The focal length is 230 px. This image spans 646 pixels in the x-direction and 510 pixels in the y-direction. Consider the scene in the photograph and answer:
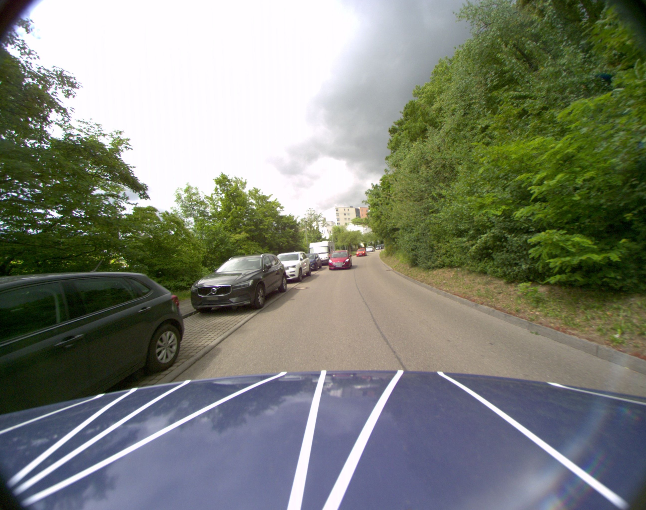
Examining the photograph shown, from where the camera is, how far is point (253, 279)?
6.61 metres

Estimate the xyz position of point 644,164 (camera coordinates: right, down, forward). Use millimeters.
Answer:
(3712, -1073, 2632)

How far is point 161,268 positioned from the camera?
10.9 m

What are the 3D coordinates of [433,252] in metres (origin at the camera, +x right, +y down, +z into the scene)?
(4.87, -0.23, 10.16)

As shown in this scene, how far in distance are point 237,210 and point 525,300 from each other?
22574mm

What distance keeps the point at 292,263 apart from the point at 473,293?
8786 mm

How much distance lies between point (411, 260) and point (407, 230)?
1.68 m

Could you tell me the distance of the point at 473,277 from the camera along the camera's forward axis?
23.9 ft

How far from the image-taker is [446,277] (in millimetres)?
8619

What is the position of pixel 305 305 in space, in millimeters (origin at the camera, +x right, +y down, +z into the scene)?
(-611, 1586, 7465)

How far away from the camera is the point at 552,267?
429 centimetres

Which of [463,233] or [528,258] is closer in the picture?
[528,258]

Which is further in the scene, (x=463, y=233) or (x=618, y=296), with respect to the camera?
(x=463, y=233)

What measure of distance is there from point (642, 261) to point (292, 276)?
10.7 m

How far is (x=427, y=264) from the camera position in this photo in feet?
33.5

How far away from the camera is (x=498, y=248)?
595cm

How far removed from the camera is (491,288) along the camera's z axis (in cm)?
608

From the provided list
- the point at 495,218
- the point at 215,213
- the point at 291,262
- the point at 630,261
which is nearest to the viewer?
the point at 630,261

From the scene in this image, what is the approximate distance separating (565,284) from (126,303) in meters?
6.80

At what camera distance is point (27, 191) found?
480cm

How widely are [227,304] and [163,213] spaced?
9.30 m

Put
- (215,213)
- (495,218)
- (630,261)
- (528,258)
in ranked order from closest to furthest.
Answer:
(630,261)
(528,258)
(495,218)
(215,213)
